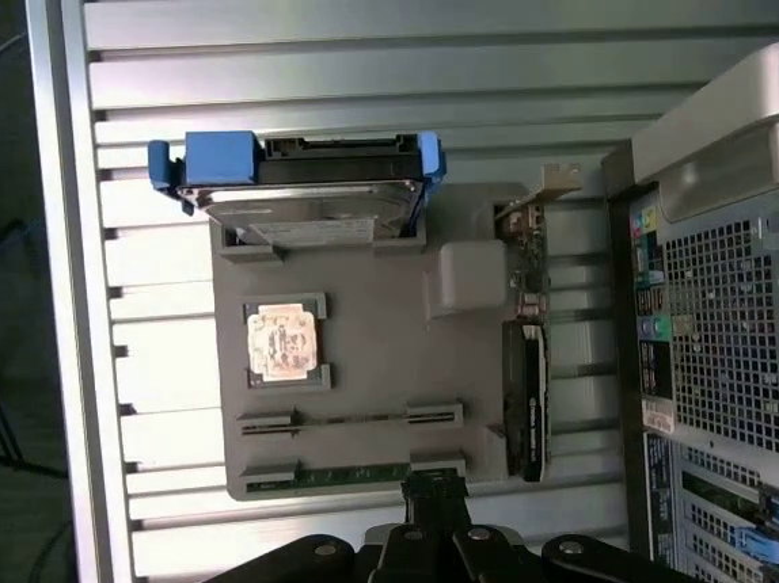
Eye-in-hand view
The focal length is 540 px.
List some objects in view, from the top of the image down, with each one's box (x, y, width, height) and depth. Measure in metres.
hard drive: [149, 132, 296, 119]; 0.218 m
CPU processor: [243, 294, 85, 95]; 0.345 m
green RAM module: [247, 464, 209, 28]; 0.350 m

